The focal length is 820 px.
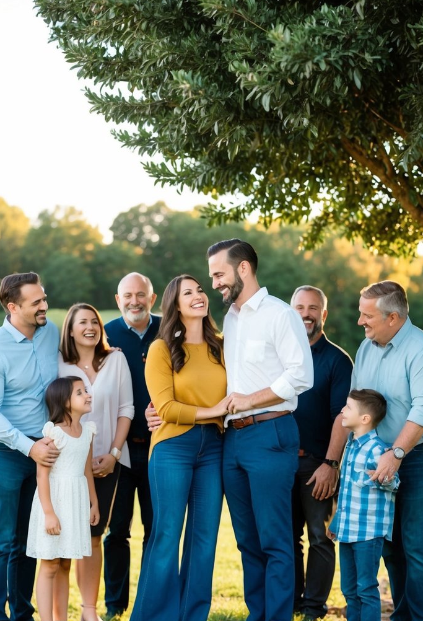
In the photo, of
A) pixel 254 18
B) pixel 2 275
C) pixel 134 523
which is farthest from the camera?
pixel 2 275

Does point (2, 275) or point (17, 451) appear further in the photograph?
point (2, 275)

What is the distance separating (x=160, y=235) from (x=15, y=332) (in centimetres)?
5803

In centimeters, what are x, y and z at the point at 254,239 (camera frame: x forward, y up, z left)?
(6710, 577, -353)

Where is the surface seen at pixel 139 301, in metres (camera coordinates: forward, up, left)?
(6.98, 0.08, 0.62)

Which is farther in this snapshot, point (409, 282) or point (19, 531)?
point (409, 282)

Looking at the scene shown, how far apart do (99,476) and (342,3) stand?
4.09 meters

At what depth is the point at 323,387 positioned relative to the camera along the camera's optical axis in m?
6.70

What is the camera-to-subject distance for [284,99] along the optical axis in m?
5.44

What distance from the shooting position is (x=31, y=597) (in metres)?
6.48

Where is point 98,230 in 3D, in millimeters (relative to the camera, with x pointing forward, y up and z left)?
(65596, 6331, 9024)

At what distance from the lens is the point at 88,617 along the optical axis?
265 inches

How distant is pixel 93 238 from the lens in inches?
2552

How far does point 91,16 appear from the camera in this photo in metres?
6.07

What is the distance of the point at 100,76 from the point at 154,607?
407cm

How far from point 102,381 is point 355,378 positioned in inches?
78.9

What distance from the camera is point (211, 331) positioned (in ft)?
18.8

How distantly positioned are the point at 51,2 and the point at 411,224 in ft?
15.5

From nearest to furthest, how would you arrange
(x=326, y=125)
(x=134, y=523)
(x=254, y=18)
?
(x=254, y=18)
(x=326, y=125)
(x=134, y=523)

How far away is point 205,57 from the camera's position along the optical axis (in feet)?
19.5

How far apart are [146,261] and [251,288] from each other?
57.5m

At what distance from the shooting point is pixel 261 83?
5.22m
